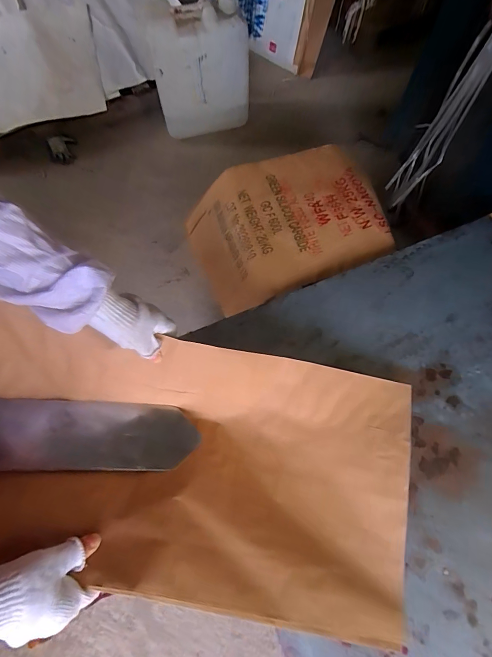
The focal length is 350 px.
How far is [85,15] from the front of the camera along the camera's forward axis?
1.827m

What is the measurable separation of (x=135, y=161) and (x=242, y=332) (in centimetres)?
121.8

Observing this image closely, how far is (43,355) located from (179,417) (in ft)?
0.708

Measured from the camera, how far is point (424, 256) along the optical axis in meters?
0.744

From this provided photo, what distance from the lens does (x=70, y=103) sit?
1.490 m

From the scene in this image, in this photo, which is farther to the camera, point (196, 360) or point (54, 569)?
point (196, 360)

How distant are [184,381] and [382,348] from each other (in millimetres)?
390

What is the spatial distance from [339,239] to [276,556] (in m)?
0.628

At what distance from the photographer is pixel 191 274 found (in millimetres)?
1289

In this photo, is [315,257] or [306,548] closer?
[306,548]

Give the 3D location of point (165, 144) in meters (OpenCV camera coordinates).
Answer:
(-0.365, -0.834, 1.561)

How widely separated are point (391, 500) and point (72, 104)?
1835 millimetres

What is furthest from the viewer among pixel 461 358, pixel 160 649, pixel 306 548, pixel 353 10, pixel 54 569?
pixel 353 10

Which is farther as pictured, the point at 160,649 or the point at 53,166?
the point at 53,166

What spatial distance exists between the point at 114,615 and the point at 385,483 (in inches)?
32.46

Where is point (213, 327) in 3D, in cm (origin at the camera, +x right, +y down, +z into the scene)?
(-6.6, -0.3, 71.0)

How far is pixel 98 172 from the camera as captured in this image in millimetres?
1537

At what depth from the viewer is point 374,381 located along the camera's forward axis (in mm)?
610

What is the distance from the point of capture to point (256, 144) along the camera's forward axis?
1.606 m

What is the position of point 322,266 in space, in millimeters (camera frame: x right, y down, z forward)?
(174, -142, 795)

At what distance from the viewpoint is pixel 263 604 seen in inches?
17.20

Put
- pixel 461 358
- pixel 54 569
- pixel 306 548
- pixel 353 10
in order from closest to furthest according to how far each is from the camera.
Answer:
pixel 54 569, pixel 306 548, pixel 461 358, pixel 353 10

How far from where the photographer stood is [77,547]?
383 millimetres
